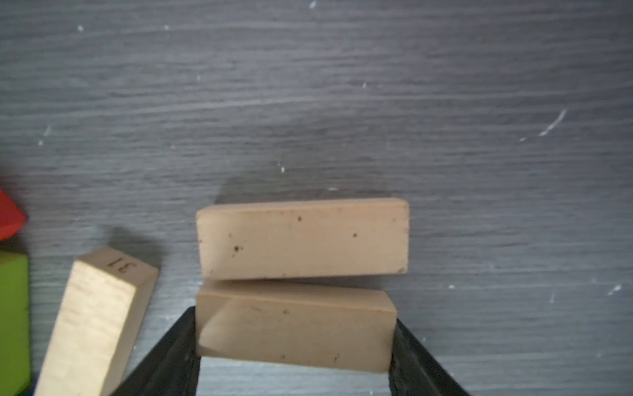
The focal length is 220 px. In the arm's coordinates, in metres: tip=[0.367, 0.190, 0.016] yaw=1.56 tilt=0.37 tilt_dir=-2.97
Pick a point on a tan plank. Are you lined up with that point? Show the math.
Tan plank: pixel (337, 237)
Where the gripper would land: (302, 325)
Offset right in the picture ≈ 0.013 m
Offset up in the picture ≈ 0.040 m
Picture right, in the arm's axes = (cos(yaw), sin(yaw)) = (cos(1.56), sin(1.56)) = (0.011, 1.000)
Picture up, in the arm's axes = (-sin(yaw), cos(yaw)) = (-1.000, 0.011)
Move = offset right · picture right + offset up · picture up = 0.013 · (0.011, 1.000) + 0.040 · (-1.000, 0.011) = (-0.040, 0.013) m
Goal = tip + move = (0.367, 0.190) + (-0.040, 0.013) = (0.327, 0.203) m
Length of the move = √((-0.040)² + 0.013²) = 0.042 m
Lined up (within 0.02 m)? 0.042 ≥ 0.02, so no
